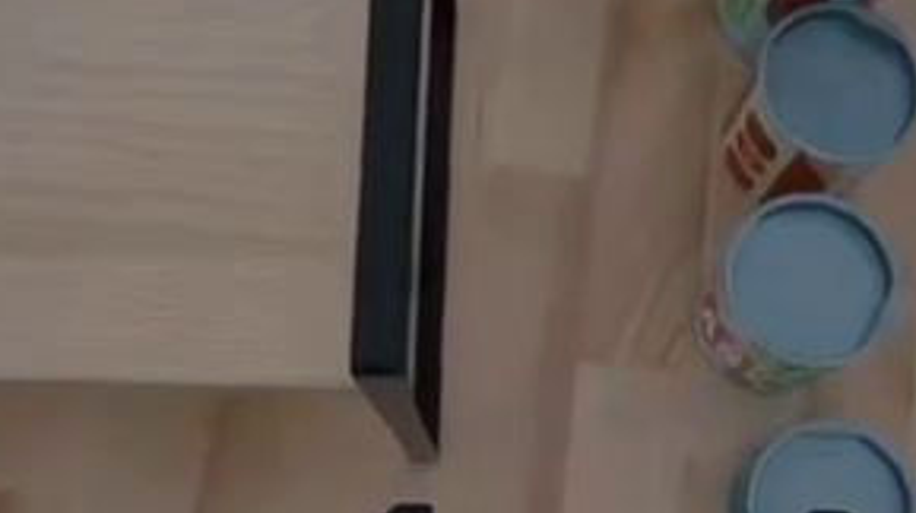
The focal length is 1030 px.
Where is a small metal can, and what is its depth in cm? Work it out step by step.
Location: (825, 121)
Edges: (756, 77), (898, 148)
Size in the image = sqrt((898 - 756)^2 + (148 - 77)^2) = 159 px
Physical size ≈ 6.0 cm
Depth = focal length * physical size / size in the image = 1030 * 6.0 / 159 = 38.9 cm
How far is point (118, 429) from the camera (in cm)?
39.7
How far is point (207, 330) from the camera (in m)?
0.258
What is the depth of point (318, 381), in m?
0.258
